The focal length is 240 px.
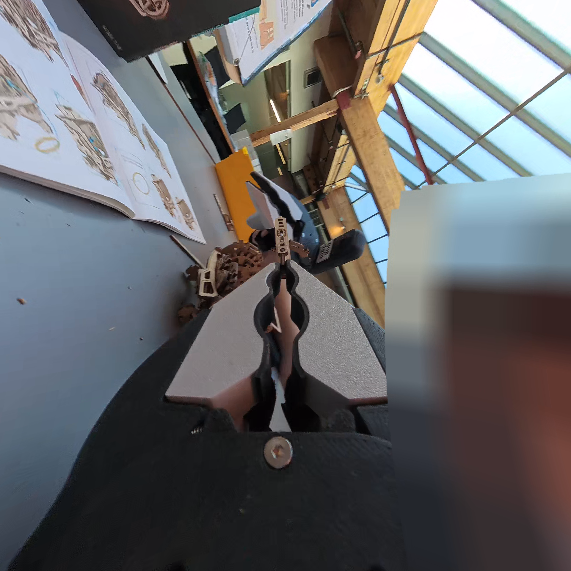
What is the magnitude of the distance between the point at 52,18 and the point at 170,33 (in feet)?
0.465

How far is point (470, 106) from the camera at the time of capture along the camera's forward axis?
4.081 m

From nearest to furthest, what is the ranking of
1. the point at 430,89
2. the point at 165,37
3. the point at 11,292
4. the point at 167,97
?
the point at 11,292 < the point at 165,37 < the point at 167,97 < the point at 430,89

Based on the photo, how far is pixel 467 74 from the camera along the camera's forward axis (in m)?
3.744

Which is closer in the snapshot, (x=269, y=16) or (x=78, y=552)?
(x=78, y=552)

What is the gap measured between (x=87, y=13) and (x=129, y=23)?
0.034 m

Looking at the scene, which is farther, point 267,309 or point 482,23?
point 482,23

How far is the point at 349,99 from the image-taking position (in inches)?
178.15

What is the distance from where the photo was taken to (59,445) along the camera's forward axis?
3.25 inches

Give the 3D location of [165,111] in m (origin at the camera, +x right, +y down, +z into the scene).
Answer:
(-0.193, -0.280, 0.384)

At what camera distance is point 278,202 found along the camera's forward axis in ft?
1.103

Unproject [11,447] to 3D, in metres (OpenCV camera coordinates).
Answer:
(-0.081, 0.048, 0.071)

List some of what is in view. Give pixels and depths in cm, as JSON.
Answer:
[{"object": "slotted wooden strip", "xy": [281, 236], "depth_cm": 17.5}]

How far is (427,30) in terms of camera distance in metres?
3.748

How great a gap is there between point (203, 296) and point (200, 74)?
8.544ft

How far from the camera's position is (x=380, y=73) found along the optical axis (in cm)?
407.2

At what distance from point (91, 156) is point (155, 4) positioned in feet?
0.747

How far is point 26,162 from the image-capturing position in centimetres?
10.2
